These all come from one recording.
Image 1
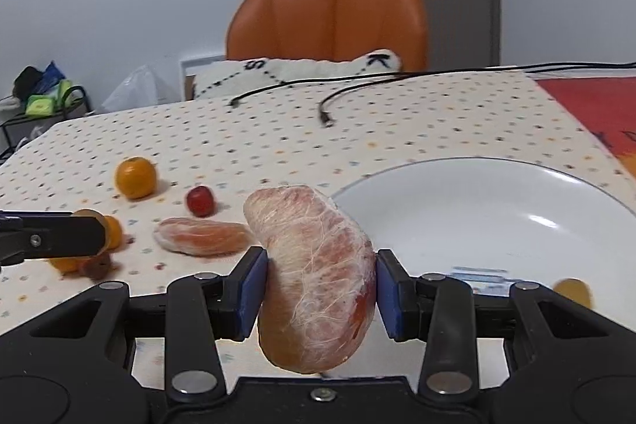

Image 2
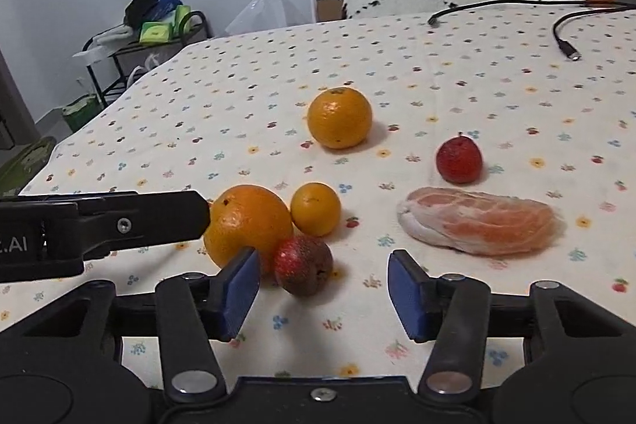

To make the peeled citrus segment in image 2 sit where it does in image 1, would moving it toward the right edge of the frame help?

No

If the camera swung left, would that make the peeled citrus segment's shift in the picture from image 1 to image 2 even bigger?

Yes

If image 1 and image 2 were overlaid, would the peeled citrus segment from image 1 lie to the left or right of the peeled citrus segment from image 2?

Left

